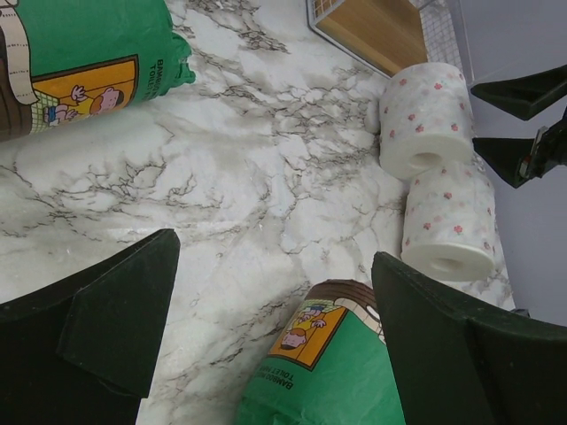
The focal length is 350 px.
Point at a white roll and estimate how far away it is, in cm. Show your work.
Pixel: (426, 115)
Edges: (426, 64), (426, 169)
Size in pixels = 169 − 64 = 105 px
Actual size ≈ 13.3 cm
Depth = focal length × actual size / size in pixels = 350 × 13.3 / 105 = 44.3 cm
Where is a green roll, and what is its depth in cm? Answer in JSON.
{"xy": [325, 374], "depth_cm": 22.7}
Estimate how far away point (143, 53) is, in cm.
19.1
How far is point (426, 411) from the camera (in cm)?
9.9
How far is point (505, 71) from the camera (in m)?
0.74
